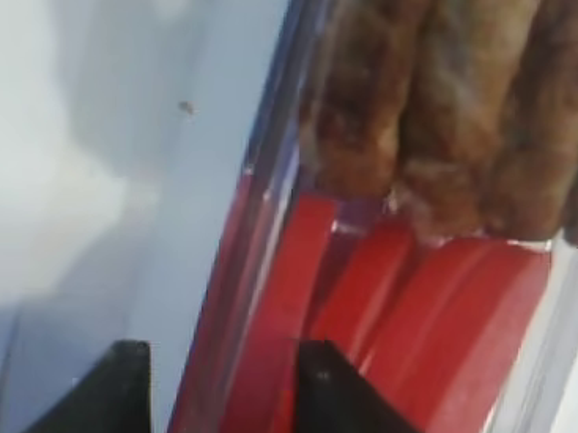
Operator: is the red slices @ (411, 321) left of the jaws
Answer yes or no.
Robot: no
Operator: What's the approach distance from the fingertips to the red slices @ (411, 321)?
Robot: Looks like 24 millimeters.
